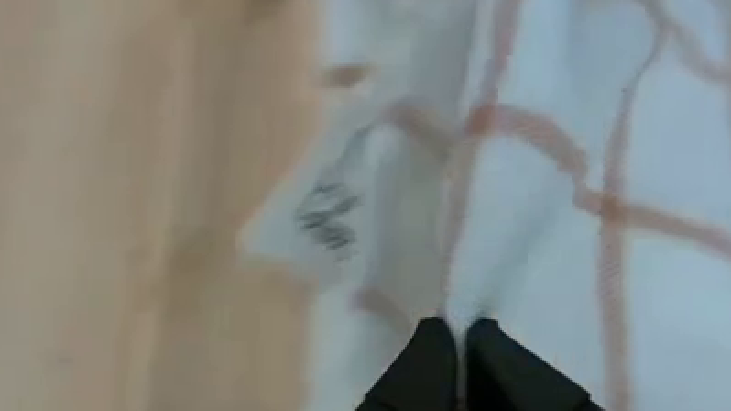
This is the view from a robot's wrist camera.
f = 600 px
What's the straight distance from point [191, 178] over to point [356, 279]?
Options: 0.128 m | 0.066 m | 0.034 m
0.066 m
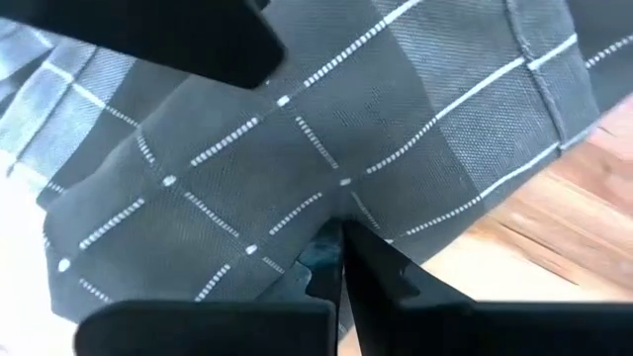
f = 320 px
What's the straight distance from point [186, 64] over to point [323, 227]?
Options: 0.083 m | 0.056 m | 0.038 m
0.056 m
